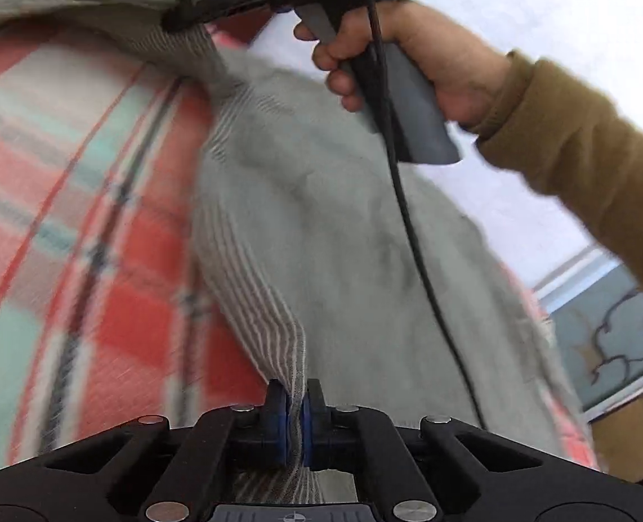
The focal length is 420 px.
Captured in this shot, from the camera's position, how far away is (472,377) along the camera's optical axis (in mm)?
351

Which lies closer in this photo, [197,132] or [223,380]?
[223,380]

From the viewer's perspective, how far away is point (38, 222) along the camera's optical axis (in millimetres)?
155

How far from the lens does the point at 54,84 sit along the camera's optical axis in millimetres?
214

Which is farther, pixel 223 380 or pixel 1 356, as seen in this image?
pixel 223 380

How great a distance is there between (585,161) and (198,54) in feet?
0.942

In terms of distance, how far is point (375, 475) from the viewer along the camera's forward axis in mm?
70

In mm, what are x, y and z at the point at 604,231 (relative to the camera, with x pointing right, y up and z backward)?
(161, 19, -199)

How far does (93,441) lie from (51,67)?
0.262 meters

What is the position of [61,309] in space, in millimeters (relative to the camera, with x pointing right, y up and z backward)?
(-102, -18, -142)

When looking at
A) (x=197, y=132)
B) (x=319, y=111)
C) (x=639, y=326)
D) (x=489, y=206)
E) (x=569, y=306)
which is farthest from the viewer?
(x=639, y=326)

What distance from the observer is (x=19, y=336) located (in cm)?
12.2

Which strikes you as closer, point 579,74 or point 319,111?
point 319,111

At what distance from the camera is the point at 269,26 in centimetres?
51.7

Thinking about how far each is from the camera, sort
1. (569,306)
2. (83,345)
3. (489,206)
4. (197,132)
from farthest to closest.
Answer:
(569,306)
(489,206)
(197,132)
(83,345)

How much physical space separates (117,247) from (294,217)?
0.478 ft

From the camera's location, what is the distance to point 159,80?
0.305 m

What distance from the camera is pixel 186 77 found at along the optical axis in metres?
0.334

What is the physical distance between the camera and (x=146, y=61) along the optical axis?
0.309 meters

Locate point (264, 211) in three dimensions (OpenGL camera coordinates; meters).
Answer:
(-0.038, 0.034, -0.280)

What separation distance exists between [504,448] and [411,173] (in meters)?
0.537

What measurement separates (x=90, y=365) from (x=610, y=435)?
1867mm

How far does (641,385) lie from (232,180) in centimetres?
176.6
